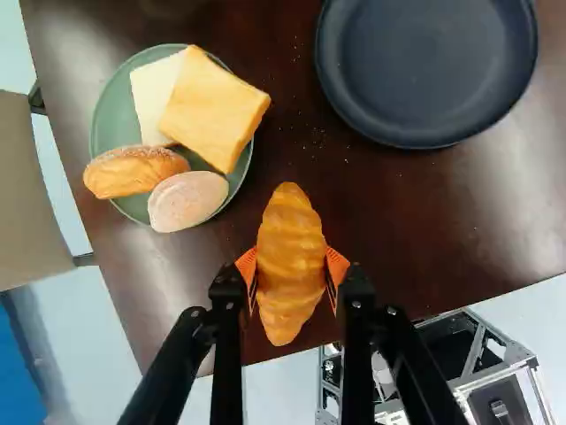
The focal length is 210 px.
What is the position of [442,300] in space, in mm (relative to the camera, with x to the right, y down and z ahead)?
(200, 105, 276)

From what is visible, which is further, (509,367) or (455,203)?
(509,367)

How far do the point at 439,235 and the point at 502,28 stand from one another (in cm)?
25.9

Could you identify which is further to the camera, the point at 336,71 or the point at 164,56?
the point at 164,56

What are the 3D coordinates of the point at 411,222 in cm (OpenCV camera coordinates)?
(15.8, 0.2, 27.6)

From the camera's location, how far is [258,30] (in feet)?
0.945

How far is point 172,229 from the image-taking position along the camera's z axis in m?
0.272

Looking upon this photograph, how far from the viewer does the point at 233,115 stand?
10.16 inches

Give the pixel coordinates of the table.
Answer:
[388, 229]

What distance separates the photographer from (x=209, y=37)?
0.299 meters

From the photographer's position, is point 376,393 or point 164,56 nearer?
point 164,56

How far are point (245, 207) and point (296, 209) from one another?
0.161 meters

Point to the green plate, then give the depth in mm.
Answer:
[115,122], 315 mm

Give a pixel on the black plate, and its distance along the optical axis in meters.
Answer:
[425,71], 0.256 meters

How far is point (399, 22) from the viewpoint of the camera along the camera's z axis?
0.842ft

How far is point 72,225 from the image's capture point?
120.8cm

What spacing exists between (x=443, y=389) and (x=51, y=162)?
1888mm

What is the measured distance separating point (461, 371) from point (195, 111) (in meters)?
0.832

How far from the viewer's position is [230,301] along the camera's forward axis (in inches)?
4.87

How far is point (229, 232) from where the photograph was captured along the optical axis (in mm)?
314
